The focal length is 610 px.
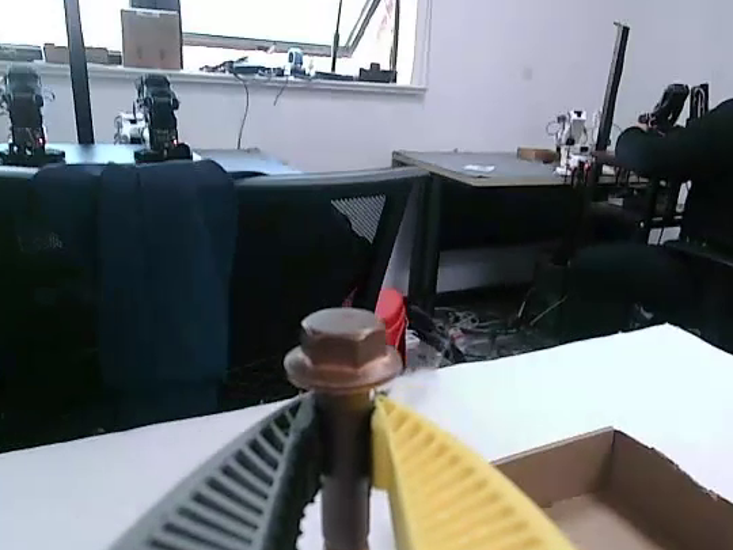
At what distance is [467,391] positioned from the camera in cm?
59.2

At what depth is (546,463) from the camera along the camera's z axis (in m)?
0.420

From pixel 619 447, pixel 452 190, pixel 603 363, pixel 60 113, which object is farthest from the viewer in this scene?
pixel 452 190

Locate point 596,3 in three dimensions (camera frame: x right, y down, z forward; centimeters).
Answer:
(93.2, -109.9, 249.2)

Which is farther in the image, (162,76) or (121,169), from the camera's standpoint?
(162,76)

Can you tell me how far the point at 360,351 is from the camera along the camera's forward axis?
0.116 metres

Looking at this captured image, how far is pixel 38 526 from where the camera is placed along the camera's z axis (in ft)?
1.335

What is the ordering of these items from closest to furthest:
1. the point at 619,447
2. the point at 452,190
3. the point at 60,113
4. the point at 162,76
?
the point at 619,447, the point at 162,76, the point at 60,113, the point at 452,190

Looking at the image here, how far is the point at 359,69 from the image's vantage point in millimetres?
2262

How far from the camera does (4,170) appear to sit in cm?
52.4

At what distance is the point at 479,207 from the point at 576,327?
2.170 feet

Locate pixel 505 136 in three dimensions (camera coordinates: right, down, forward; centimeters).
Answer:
(58.1, -57.7, 255.7)

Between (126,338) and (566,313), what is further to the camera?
(566,313)

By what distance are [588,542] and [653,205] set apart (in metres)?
1.653

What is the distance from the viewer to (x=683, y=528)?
403 mm

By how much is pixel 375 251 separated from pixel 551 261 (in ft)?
6.685

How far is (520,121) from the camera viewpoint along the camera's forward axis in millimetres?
2555

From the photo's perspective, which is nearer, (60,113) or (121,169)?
(121,169)

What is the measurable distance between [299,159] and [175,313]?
1.804 m

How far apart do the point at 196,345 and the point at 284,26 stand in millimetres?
1807

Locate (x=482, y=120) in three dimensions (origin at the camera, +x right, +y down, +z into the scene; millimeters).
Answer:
(472, -629, 2493)

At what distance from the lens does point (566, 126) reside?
2.293m

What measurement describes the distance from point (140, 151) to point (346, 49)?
1.197 metres
